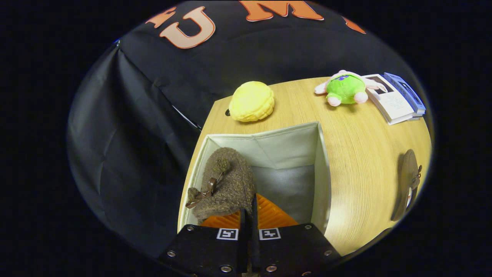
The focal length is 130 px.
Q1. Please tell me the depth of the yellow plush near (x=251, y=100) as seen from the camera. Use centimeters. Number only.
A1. 36.8

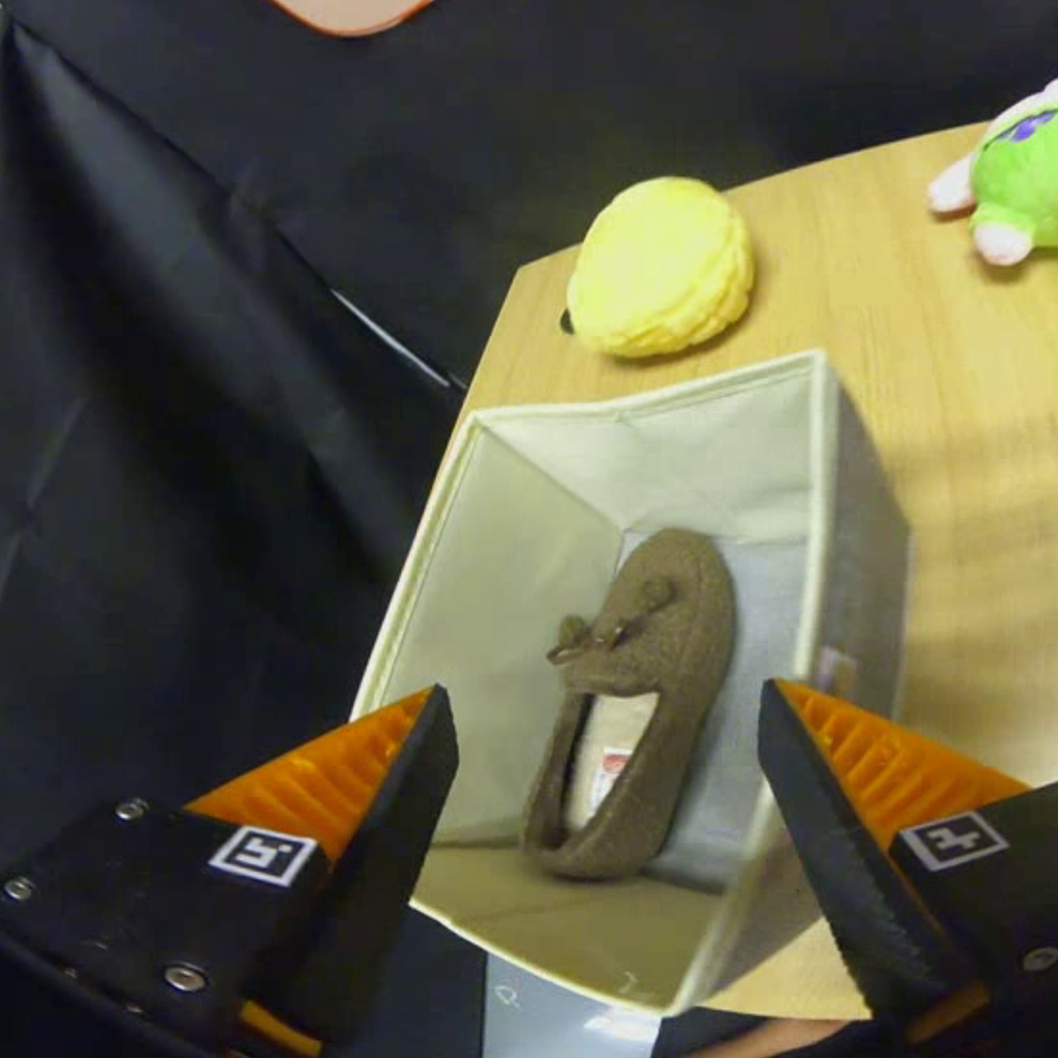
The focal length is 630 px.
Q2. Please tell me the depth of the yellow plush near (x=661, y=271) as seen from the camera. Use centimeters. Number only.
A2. 44.4

